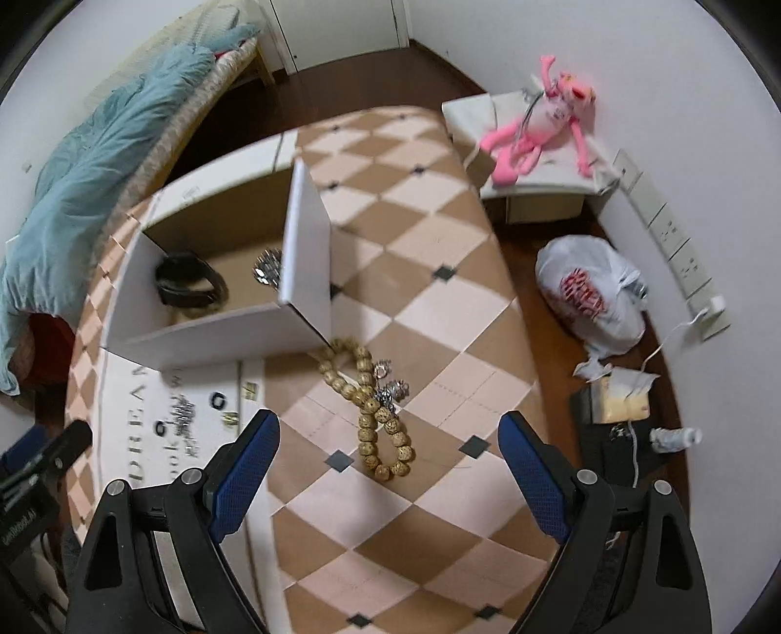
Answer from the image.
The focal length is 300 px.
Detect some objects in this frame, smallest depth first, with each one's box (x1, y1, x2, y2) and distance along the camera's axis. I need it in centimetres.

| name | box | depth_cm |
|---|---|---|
| wooden bead bracelet | [318, 338, 414, 481] | 17.2 |
| silver metal jewelry | [374, 380, 410, 412] | 18.3 |
| silver metal jewelry | [373, 359, 391, 380] | 19.4 |
| small gold square | [243, 382, 258, 401] | 20.2 |
| black ring | [210, 392, 226, 411] | 20.2 |
| silver metal jewelry | [171, 394, 198, 457] | 20.3 |
| white cardboard box | [102, 141, 331, 370] | 21.2 |
| silver metal jewelry | [253, 248, 282, 289] | 23.2 |
| black bracelet | [155, 253, 228, 309] | 23.5 |
| white plastic bag | [535, 235, 645, 359] | 45.0 |
| pink panther plush toy | [480, 56, 596, 187] | 56.4 |

